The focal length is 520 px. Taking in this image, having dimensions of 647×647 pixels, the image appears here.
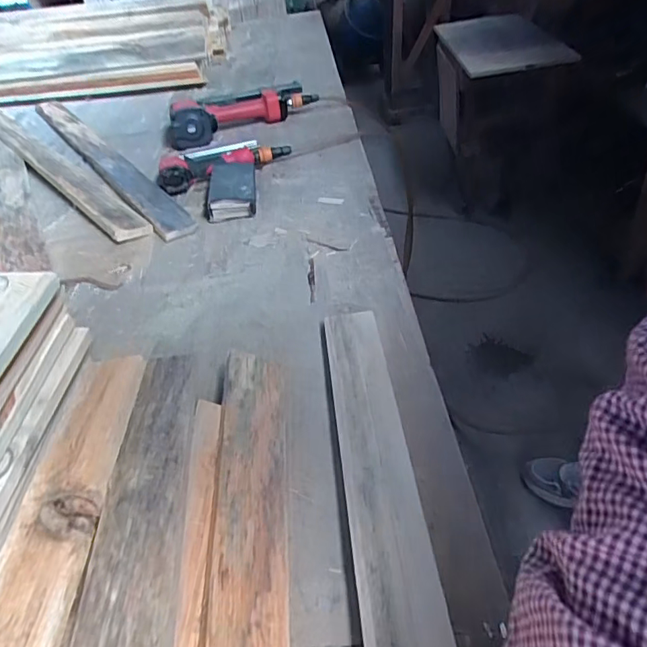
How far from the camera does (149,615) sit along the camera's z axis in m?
0.324

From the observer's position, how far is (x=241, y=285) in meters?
0.682

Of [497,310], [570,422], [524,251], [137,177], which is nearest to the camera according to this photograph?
[137,177]

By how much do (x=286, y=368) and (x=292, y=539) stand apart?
0.179 metres

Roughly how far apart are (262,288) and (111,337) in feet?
0.641

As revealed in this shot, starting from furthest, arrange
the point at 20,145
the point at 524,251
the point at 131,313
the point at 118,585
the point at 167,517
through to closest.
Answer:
1. the point at 524,251
2. the point at 20,145
3. the point at 131,313
4. the point at 167,517
5. the point at 118,585

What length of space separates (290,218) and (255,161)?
209 mm

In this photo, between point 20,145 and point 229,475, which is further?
point 20,145

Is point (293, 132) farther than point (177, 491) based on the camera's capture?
Yes

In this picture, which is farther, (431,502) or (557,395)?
(557,395)

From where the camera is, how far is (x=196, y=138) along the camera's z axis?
102.6cm

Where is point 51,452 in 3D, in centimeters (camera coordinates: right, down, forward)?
(-21.8, 10.4, 41.4)

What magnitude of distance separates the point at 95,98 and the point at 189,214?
72.8cm

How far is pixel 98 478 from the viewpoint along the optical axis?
388 mm

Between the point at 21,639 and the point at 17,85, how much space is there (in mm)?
1399

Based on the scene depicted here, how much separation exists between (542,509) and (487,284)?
0.752 metres

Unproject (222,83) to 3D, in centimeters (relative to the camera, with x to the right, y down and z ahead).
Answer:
(-25.2, -60.1, 128.9)

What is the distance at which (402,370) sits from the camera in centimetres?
54.9

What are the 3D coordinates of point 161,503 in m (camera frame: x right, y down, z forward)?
(-0.120, 0.133, 0.385)

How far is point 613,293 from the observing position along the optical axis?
1.491 meters

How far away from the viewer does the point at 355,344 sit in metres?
0.564

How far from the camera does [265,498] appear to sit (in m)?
0.422

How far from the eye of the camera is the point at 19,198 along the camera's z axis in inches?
34.28
